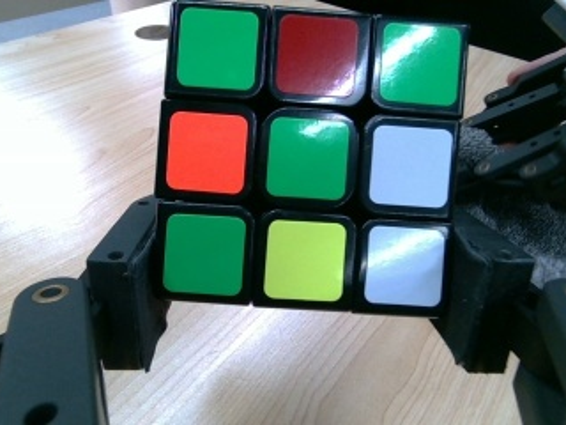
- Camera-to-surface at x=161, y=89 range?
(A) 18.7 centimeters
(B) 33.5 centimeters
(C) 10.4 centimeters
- (B)
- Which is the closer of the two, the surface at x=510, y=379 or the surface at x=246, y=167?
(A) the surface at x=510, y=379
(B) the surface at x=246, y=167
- (B)
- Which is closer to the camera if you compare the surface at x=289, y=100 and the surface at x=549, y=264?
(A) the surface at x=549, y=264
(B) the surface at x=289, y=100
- (B)
